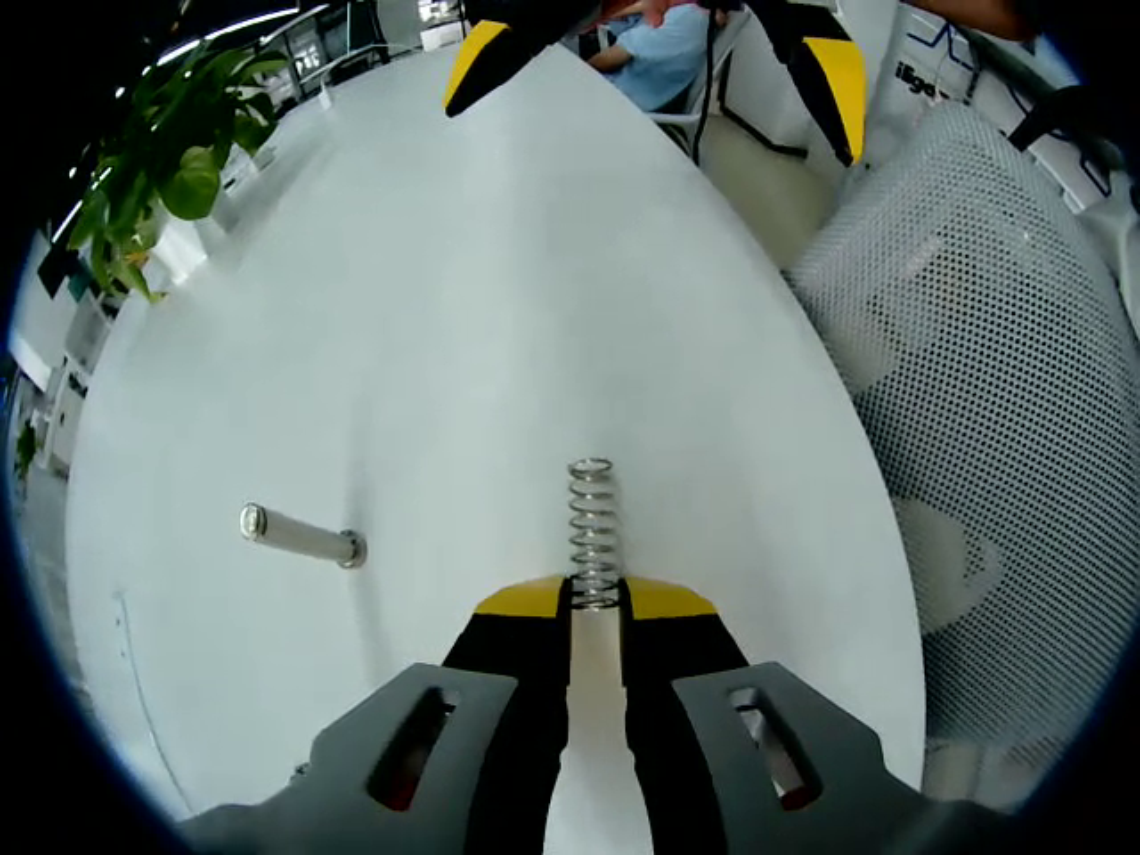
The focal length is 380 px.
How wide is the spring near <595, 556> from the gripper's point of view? 0.6 inches
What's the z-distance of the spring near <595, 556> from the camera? 4.7 inches
